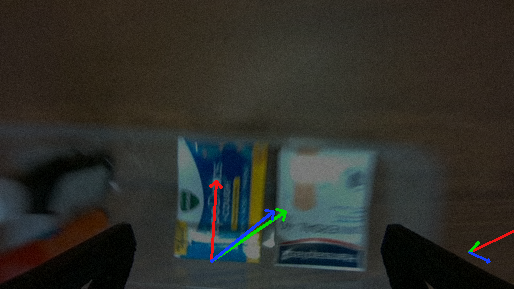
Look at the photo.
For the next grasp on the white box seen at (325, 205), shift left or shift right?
Should be right.

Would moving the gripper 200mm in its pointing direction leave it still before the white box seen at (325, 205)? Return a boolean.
false

